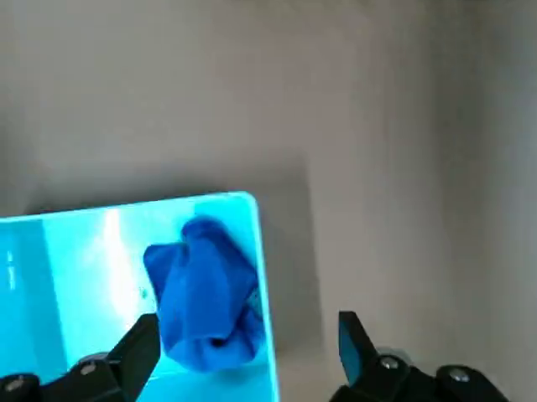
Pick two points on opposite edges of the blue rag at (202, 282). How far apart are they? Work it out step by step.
Actual size ~ 16.8 cm
Endpoints: (189, 222), (223, 369)
Apparent size = sqrt((223 - 189)**2 + (369 - 222)**2) = 151 px
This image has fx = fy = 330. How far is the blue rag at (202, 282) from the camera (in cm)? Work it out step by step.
Depth = focal length * actual size / apparent size = 330 * 16.8 / 151 = 36.7 cm
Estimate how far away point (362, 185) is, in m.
0.402
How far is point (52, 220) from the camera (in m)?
0.402
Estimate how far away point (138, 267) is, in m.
0.408
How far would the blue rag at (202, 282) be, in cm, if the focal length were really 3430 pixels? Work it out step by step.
Depth = focal length * actual size / apparent size = 3430 * 16.8 / 151 = 381.6 cm
